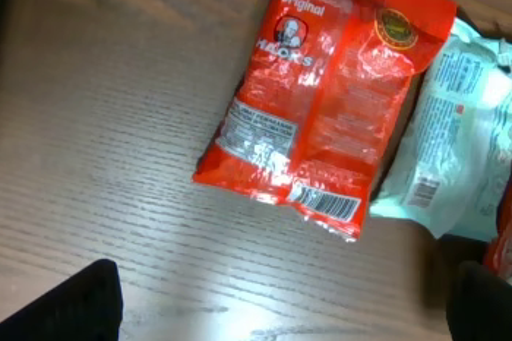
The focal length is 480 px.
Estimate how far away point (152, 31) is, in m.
0.29
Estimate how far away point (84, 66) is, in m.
0.29
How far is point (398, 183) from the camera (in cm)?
29.8
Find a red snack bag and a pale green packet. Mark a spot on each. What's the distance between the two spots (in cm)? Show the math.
Red snack bag: pixel (357, 24), depth ≈ 26.0 cm
Pale green packet: pixel (487, 90), depth ≈ 28.2 cm
Offset in the image plane ≈ 8.8 cm
Depth offset = 28.2 - 26.0 = 2.2 cm
Total distance = sqrt(offset in the image plane^2 + depth offset^2) = sqrt(8.8^2 + 2.2^2) = 9.1 cm
